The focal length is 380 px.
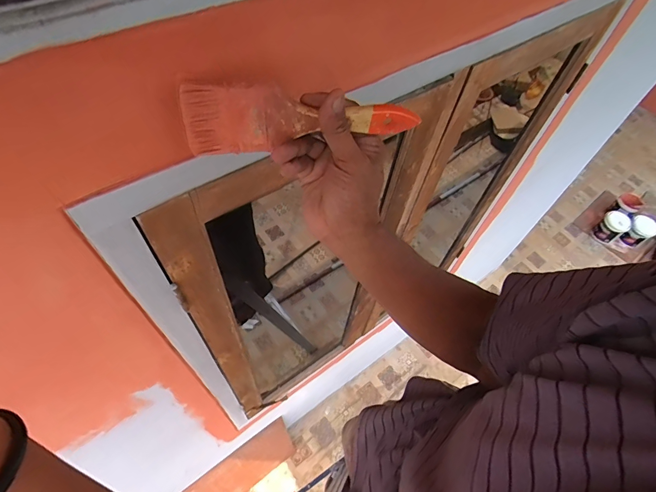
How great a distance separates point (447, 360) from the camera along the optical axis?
0.450 m

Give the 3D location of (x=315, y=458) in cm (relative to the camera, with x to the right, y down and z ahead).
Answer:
(-6.3, 110.7, 199.5)

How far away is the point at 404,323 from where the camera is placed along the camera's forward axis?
428 millimetres

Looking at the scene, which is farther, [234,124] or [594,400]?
[234,124]

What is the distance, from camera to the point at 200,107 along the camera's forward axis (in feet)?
1.045

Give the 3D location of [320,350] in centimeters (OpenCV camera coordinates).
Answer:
(-4.4, 65.2, 238.0)

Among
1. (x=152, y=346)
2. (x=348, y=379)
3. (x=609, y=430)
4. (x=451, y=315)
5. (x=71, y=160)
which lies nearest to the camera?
(x=609, y=430)

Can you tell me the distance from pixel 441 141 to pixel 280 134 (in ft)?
1.561

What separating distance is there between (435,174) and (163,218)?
59.6 cm

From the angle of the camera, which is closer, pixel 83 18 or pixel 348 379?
pixel 83 18

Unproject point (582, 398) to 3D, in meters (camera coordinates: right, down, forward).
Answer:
(0.154, 0.092, 0.231)

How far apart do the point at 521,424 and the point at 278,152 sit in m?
0.274

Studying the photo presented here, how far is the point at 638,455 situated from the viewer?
0.636 ft

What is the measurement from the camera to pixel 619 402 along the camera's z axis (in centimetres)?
21.6

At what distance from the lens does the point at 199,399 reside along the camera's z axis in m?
0.905

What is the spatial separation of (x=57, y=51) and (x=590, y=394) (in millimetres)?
405

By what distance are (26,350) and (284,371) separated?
6.294 feet

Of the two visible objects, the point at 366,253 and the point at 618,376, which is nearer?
the point at 618,376

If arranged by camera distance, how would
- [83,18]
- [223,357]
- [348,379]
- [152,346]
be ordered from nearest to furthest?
[83,18] < [152,346] < [223,357] < [348,379]

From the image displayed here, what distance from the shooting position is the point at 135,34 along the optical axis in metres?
0.273

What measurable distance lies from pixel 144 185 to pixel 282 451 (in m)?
1.818

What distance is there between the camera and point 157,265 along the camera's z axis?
18.72 inches

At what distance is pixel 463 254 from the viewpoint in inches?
62.46
